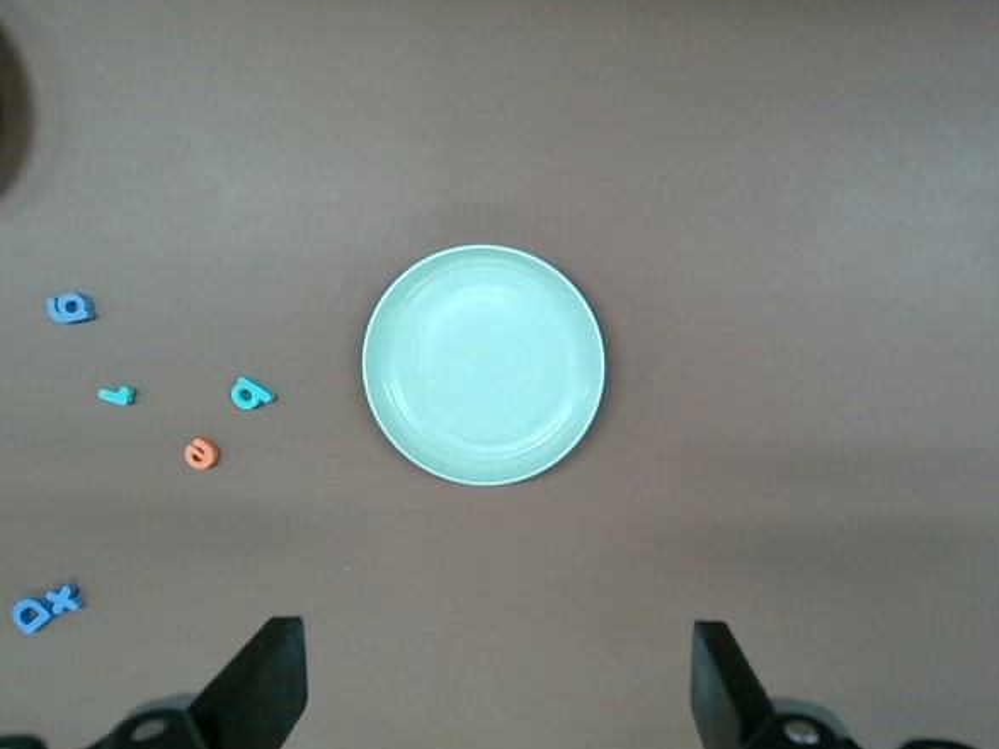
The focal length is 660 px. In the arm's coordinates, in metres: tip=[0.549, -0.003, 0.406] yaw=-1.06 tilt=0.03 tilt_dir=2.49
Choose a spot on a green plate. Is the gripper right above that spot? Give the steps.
Green plate: pixel (482, 343)
Going straight down, the gripper lands at: (545, 405)
Offset right in the picture ≈ -0.052 m
Offset up in the picture ≈ 0.054 m
Picture right, in the arm's axes = (cos(yaw), sin(yaw)) = (cos(-1.06), sin(-1.06)) = (0.489, -0.872)
Picture up, in the arm's axes = (-sin(yaw), cos(yaw)) = (0.872, 0.489)
Move = offset right × picture right + offset up × picture up = -0.052 × (0.489, -0.872) + 0.054 × (0.872, 0.489) = (0.022, 0.072) m
Goal = tip + move = (0.549, -0.003) + (0.022, 0.072) = (0.571, 0.069) m
Length of the move = √(0.022² + 0.072²) = 0.075 m
Lined up (within 0.02 m)? 0.075 ≥ 0.02, so no
